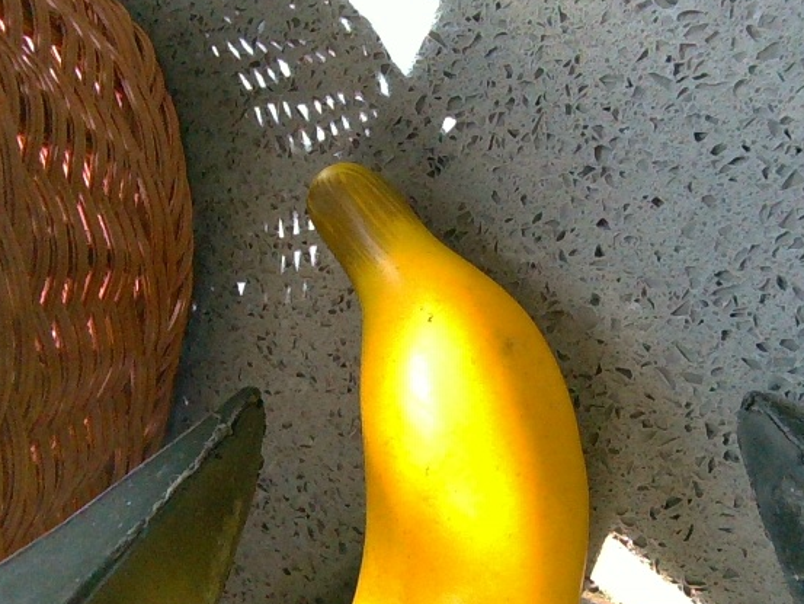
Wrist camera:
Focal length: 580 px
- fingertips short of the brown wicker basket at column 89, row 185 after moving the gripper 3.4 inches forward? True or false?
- false
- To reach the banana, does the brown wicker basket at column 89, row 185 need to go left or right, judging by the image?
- right
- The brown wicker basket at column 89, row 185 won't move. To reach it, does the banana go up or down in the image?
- up
